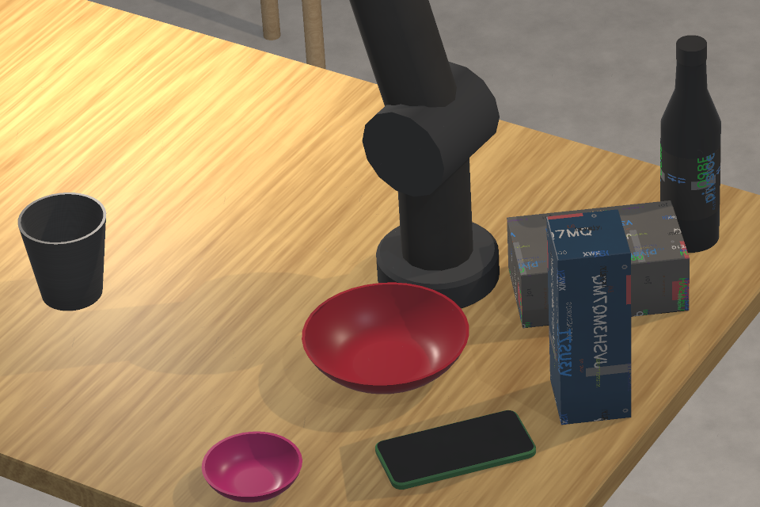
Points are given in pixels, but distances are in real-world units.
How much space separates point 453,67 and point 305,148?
1.132ft

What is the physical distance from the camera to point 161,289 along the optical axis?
122.51 inches

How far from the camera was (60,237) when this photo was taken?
3115mm

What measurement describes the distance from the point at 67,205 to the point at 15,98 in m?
0.35

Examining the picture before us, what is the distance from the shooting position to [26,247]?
305.7cm

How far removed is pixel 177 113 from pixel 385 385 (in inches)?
23.09

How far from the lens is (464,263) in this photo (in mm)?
3062

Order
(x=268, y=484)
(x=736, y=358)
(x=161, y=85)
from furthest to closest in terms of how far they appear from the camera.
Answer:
(x=736, y=358) > (x=161, y=85) > (x=268, y=484)

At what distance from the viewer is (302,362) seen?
300.4 cm

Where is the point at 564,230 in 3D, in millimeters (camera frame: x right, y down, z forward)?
(170, -21, 2829)

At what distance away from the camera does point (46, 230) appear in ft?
10.19

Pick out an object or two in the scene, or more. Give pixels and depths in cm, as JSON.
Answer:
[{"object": "cup", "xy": [66, 248], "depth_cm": 303.0}]

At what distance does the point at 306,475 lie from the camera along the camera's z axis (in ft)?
9.40

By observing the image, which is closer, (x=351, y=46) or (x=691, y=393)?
(x=691, y=393)

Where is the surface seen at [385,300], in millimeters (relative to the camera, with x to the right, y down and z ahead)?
(5, 46, 3034)

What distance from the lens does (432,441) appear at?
2.88 metres

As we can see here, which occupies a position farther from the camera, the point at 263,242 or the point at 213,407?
the point at 263,242

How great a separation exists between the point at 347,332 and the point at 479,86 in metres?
0.27
